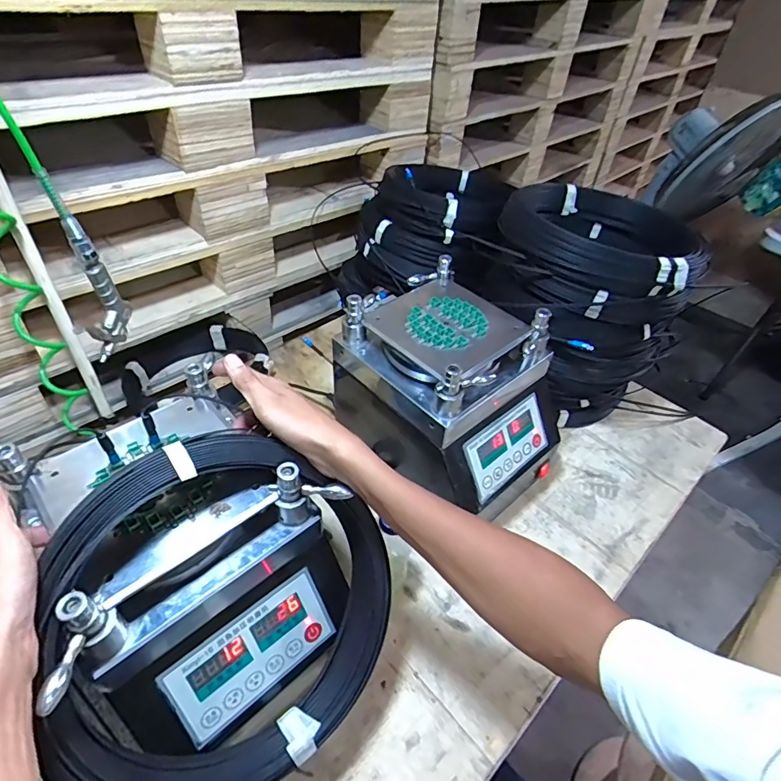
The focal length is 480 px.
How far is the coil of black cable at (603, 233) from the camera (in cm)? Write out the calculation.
Endpoints: (502, 209), (702, 275)
Actual size ≈ 32.8 cm
Size in pixels = √((702 − 502)² + (275 − 209)²) = 211 px
Depth = focal length × actual size ÷ size in pixels = 480 × 32.8 ÷ 211 = 74.6 cm
